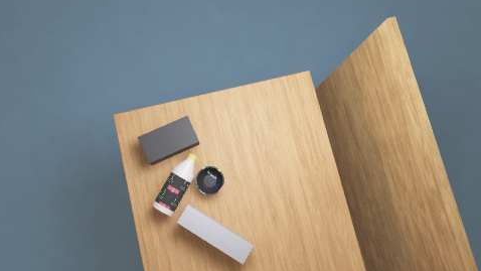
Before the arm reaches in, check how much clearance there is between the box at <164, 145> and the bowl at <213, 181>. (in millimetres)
72 mm
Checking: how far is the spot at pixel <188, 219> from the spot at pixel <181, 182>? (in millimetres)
104 mm
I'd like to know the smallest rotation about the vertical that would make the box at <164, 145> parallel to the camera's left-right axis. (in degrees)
25 deg
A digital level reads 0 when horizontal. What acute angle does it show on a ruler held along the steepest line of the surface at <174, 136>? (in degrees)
0 deg
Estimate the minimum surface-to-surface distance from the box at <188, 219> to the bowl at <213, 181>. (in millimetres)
49 mm
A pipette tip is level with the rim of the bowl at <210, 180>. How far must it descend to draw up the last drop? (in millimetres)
32 mm
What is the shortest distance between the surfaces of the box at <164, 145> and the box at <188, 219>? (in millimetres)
151 mm
